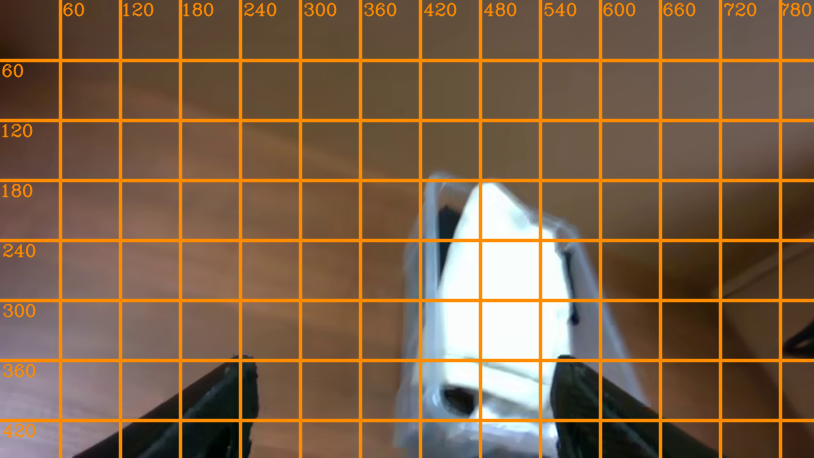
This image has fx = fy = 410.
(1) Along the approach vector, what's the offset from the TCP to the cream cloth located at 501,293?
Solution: 34.9 cm
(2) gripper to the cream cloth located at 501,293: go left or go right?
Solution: Right
